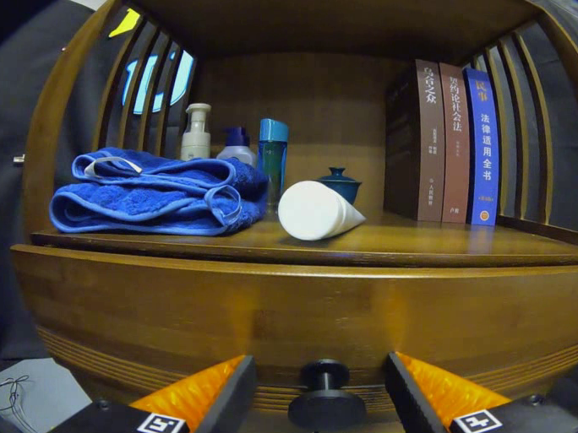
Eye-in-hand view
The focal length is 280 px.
**Does the camera see the drawer at x=314, y=316 at a greater distance than the folded blue towel at x=158, y=194?**
No

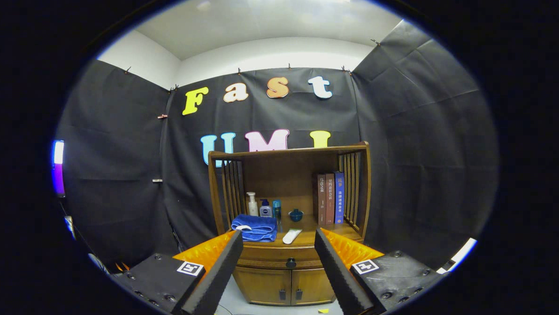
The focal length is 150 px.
**Does the camera see the spot at x=168, y=220 at a greater distance than the towel at x=255, y=227?**
Yes

